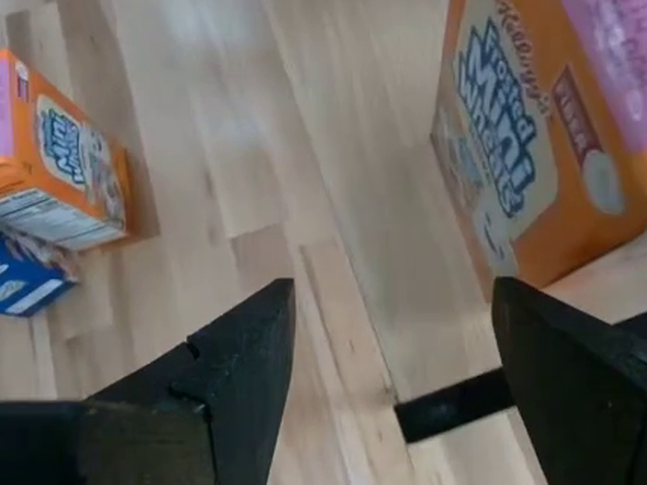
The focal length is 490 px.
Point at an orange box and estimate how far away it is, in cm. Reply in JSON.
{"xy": [29, 167], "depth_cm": 23.9}
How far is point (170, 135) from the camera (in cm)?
36.6
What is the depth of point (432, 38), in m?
0.208
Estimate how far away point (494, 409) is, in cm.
13.4
